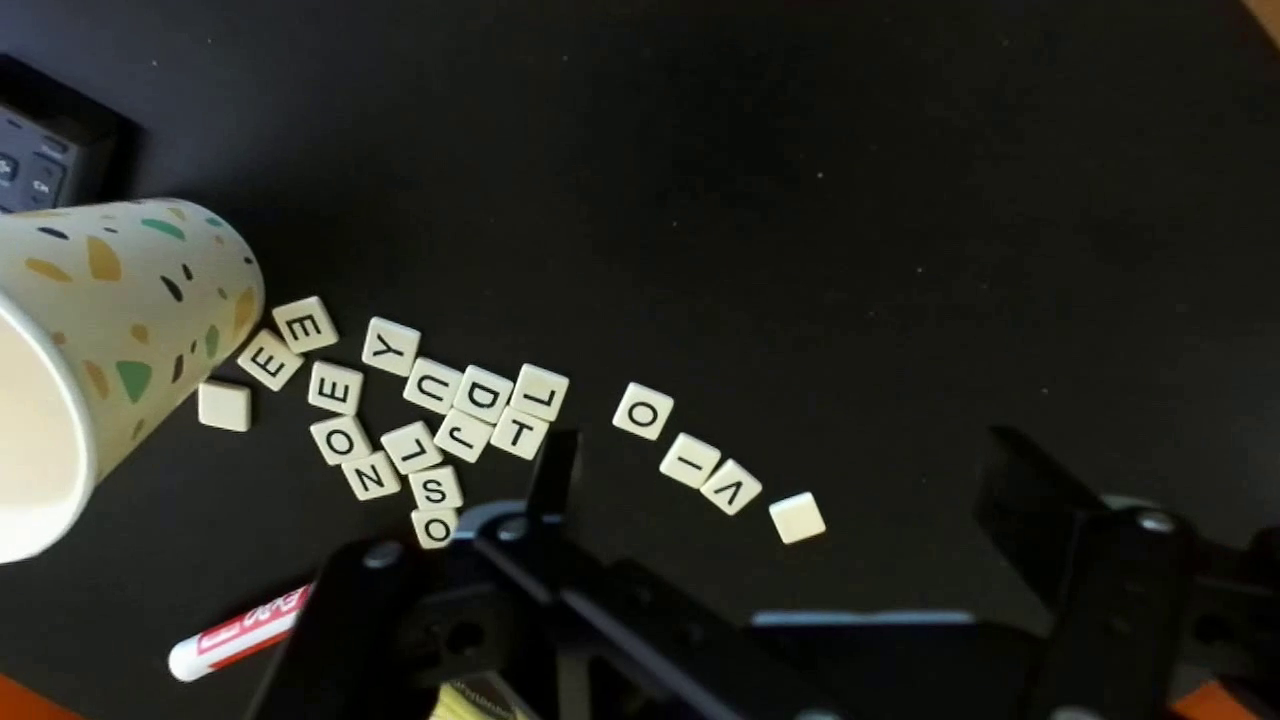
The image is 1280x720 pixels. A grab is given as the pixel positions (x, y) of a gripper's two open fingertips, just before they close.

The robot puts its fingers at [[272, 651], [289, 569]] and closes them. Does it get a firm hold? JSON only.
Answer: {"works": false, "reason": "slips"}

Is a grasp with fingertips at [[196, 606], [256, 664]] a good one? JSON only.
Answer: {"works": true}

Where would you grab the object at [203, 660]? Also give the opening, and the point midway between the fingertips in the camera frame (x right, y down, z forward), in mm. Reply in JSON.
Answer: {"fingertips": [[217, 597], [272, 656]], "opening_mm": 39, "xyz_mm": [-184, 120, 337]}

